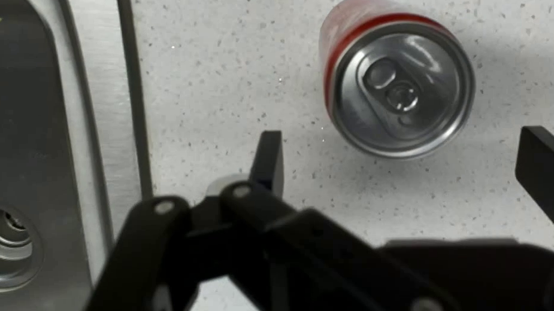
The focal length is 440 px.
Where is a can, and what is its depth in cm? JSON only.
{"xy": [397, 69], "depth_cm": 16.3}
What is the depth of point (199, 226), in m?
0.112
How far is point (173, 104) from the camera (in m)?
0.281
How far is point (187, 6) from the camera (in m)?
0.262
